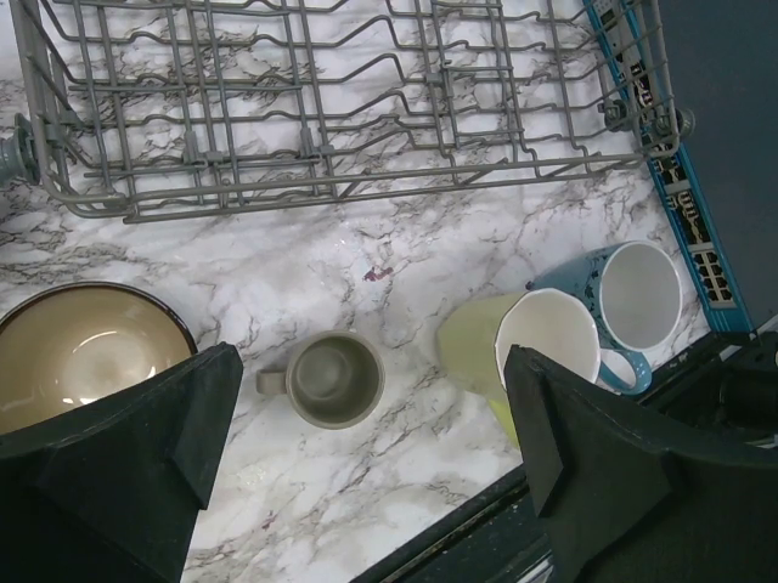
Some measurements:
Which half of a non-mirrored copy of this photo contains the part of the dish rack at (176,108), left or right?
Options: left | right
left
Swinging the camera right or left: which one points it more at the dish rack at (176,108)?
Options: left | right
left
